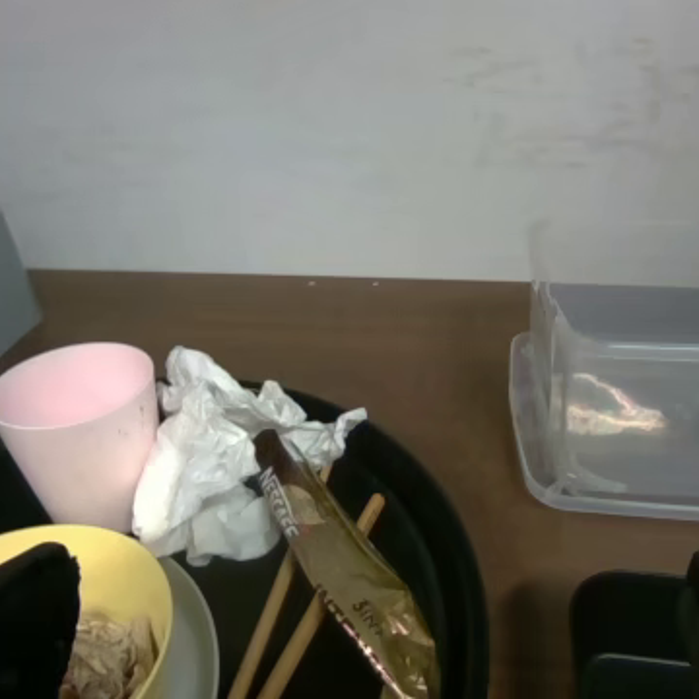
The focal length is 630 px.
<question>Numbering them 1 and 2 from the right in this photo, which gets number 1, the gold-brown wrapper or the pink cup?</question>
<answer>the gold-brown wrapper</answer>
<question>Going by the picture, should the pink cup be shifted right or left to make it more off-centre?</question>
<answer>left</answer>
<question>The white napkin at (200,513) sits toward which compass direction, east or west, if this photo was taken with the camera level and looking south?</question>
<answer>east</answer>
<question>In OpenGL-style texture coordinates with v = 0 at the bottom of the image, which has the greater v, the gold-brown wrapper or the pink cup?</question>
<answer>the pink cup</answer>
